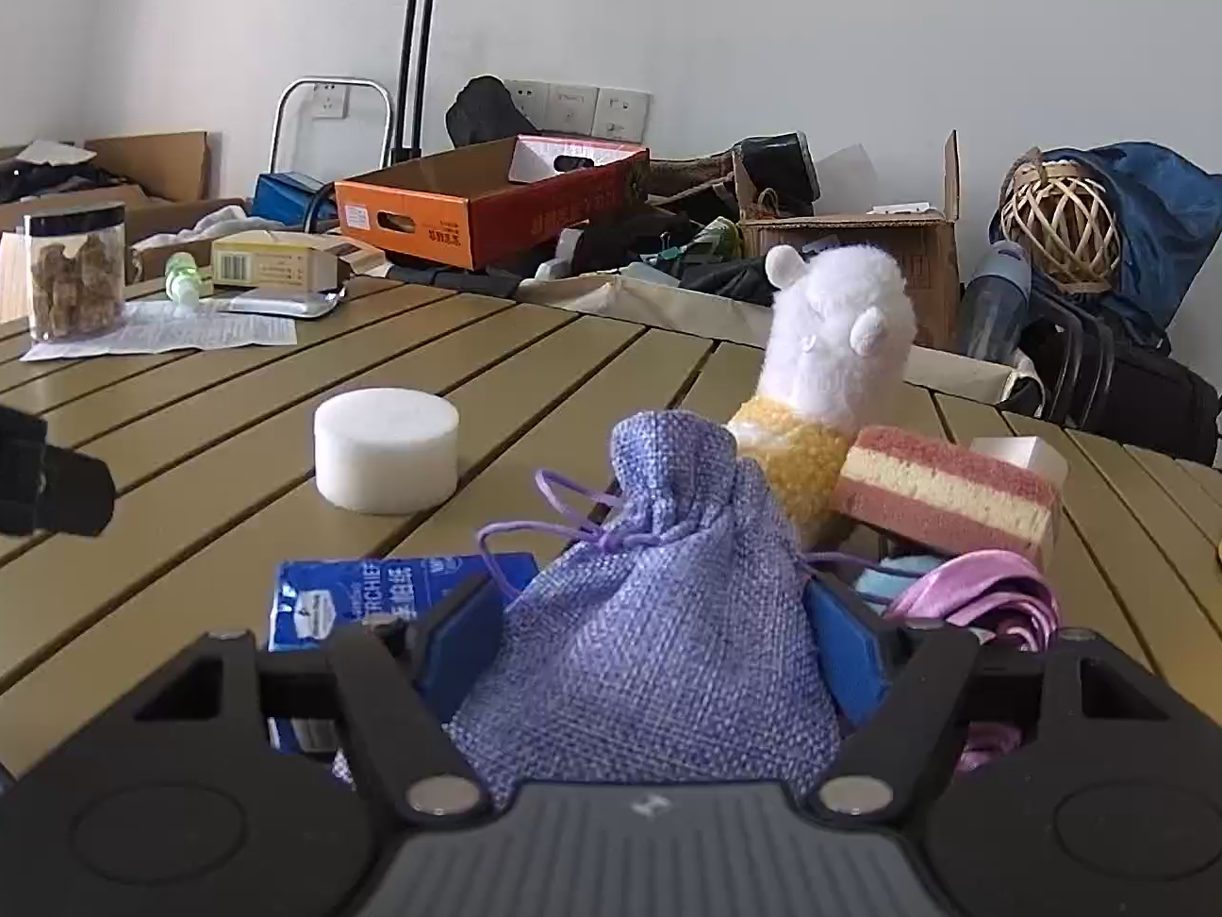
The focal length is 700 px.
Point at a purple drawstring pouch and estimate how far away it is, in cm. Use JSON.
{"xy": [667, 612], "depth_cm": 12.0}
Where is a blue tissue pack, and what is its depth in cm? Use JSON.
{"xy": [351, 597], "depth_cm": 16.6}
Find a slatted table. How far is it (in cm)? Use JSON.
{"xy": [557, 367], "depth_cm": 45.4}
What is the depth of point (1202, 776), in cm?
4.7
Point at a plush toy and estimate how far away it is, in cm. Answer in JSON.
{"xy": [826, 348], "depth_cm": 23.4}
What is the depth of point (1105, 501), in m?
0.378
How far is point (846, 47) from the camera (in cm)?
96.2
